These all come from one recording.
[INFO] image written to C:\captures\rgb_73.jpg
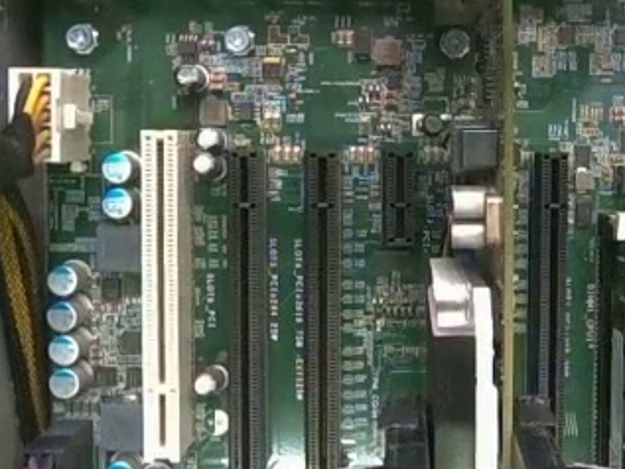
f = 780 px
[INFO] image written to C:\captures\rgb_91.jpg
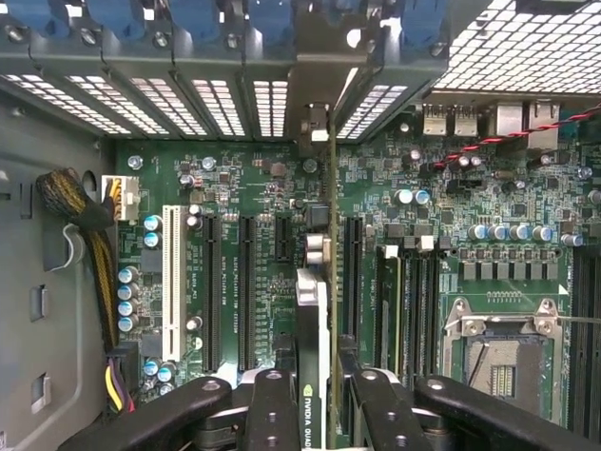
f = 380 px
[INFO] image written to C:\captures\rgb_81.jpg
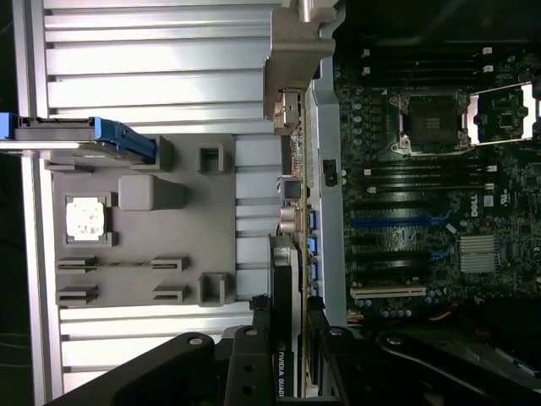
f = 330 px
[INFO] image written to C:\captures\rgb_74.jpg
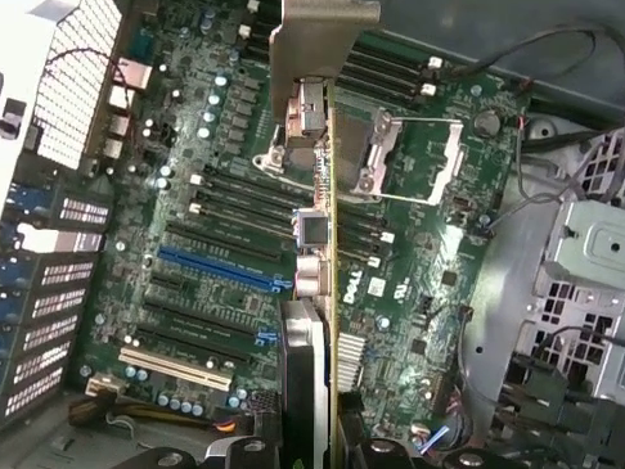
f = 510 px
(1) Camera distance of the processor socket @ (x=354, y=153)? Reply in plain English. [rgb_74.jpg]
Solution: Roughly 39.8 centimetres.
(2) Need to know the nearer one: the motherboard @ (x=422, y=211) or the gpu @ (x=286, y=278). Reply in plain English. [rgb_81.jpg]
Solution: The gpu is nearer the lens.
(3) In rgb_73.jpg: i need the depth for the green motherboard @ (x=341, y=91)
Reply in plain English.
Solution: Close to 21.2 centimetres.
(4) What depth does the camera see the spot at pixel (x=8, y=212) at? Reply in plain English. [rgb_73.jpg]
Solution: Depth: 20.2 centimetres.
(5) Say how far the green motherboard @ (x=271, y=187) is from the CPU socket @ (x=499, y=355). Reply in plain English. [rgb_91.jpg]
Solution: That's roughly 17.3 centimetres.
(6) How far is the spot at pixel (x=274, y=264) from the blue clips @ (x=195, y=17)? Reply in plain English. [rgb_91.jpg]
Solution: It comes to 14.5 centimetres.
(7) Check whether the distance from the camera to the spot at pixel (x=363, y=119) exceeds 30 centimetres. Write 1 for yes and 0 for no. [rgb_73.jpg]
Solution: 0
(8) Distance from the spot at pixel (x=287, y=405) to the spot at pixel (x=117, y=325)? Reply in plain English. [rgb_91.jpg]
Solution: I'd say 16.1 centimetres.
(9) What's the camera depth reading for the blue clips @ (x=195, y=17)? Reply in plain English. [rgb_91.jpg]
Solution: 10.0 centimetres, roughly.
